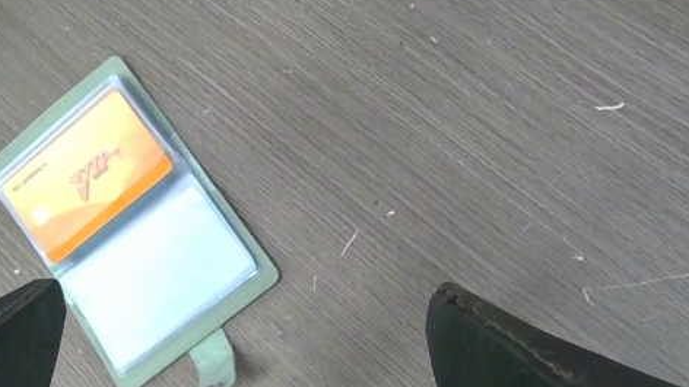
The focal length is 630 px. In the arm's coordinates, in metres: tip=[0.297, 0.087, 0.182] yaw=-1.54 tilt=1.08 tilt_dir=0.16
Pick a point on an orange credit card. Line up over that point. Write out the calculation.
Orange credit card: at (102, 161)
Going straight down, the gripper lands at: (324, 320)
Gap right in the picture ≈ -0.113 m
Gap up in the picture ≈ 0.084 m
Picture right, in the arm's axes = (cos(yaw), sin(yaw)) = (cos(-1.54), sin(-1.54)) = (0.031, -1.000)
Picture up, in the arm's axes = (-sin(yaw), cos(yaw)) = (1.000, 0.031)
Move = gap right × picture right + gap up × picture up = -0.113 × (0.031, -1.000) + 0.084 × (1.000, 0.031) = (0.080, 0.116) m
New position = tip + move = (0.297, 0.087) + (0.080, 0.116) = (0.377, 0.203) m
Length of the move = √(0.080² + 0.116²) = 0.141 m
Lined up before the move (within 0.02 m)? 0.141 ≥ 0.02, so no
